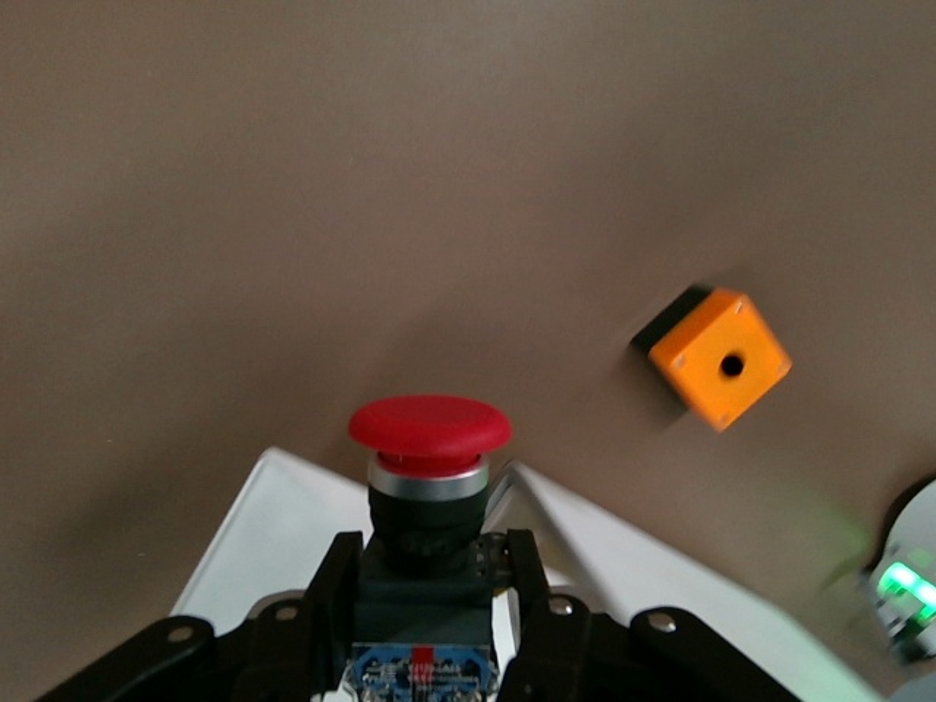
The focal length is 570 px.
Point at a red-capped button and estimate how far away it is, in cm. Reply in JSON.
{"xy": [427, 435], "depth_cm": 12.9}
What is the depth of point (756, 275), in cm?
47.0
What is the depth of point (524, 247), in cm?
42.5
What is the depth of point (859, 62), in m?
0.436
